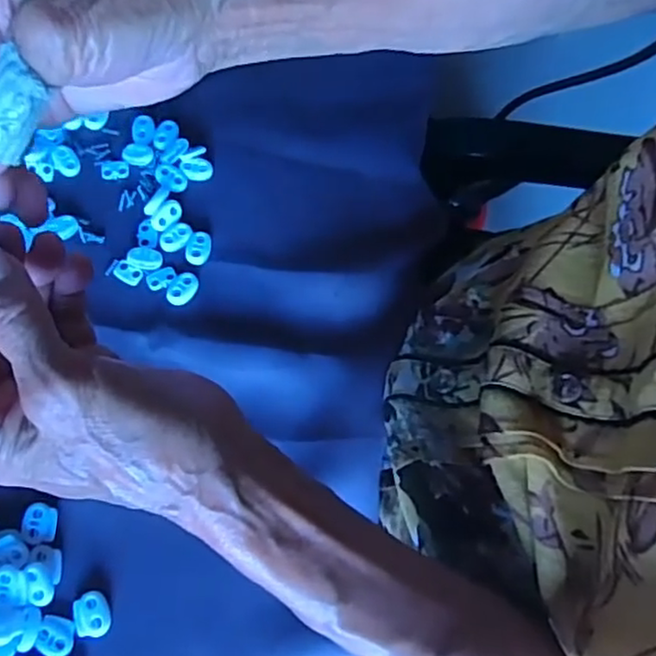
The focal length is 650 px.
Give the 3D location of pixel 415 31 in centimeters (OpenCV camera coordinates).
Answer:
(3.6, -13.3, 30.3)

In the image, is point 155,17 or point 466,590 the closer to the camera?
point 155,17

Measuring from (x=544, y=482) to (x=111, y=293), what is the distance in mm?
261

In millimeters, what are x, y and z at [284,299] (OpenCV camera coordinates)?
(-30, -18, 405)

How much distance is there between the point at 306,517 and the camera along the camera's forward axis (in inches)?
9.43

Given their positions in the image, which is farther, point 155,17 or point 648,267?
point 648,267

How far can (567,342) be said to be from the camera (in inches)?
13.14

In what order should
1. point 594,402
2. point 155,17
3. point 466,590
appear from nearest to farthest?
point 155,17 < point 466,590 < point 594,402

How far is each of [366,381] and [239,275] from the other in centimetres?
10.2

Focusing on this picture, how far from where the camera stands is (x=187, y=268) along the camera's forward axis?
1.324ft

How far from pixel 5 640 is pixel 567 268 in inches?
13.27

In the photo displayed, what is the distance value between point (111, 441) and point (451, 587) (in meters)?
0.16

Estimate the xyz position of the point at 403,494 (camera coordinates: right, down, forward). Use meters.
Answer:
(0.036, 0.087, 0.353)

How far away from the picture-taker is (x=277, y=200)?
0.43 meters

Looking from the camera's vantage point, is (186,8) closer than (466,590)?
Yes

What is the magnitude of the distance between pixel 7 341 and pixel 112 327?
19.5cm

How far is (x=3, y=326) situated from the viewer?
7.58 inches

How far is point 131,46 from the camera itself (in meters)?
0.21

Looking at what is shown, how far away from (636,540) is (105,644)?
25.3cm

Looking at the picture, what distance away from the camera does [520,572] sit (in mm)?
313

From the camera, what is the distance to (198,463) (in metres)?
0.21

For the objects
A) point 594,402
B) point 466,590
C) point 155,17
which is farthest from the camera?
point 594,402

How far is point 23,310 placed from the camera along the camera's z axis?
0.20m
